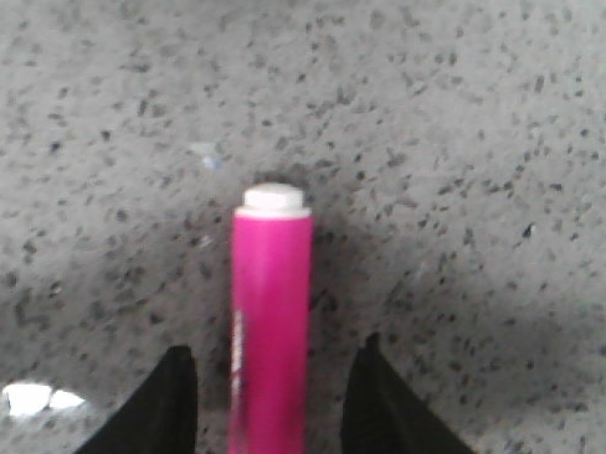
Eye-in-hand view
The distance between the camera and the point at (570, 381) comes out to 14.2 cm.
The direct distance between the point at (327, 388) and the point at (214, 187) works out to 5.1 cm.
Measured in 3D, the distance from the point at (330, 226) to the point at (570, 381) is 6.5 cm.
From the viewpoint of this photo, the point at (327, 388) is 13.6 cm away.
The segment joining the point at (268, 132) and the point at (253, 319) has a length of 4.0 cm.
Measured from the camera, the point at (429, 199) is 13.5 cm away.
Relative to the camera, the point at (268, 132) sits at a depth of 13.0 cm.
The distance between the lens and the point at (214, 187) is 12.9 cm.
